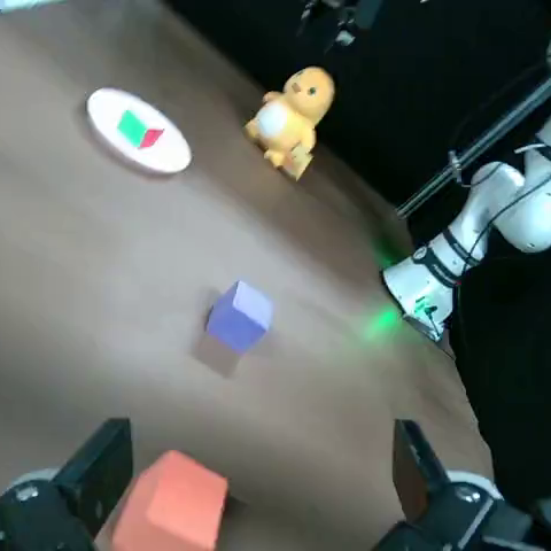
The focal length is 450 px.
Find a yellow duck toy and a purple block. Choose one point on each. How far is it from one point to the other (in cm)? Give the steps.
Yellow duck toy: pixel (288, 117), depth ≈ 106.4 cm
Purple block: pixel (239, 320), depth ≈ 57.1 cm
Gap across the image ≈ 44.8 cm
Depth gap = 106.4 − 57.1 = 49.3 cm
Distance = √(gap across the image² + depth gap²) = √(44.8² + 49.3²) = 66.6 cm
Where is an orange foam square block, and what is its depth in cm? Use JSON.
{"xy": [173, 510], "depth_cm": 34.5}
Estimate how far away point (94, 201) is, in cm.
59.8
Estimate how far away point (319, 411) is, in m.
0.646
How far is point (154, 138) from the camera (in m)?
0.743
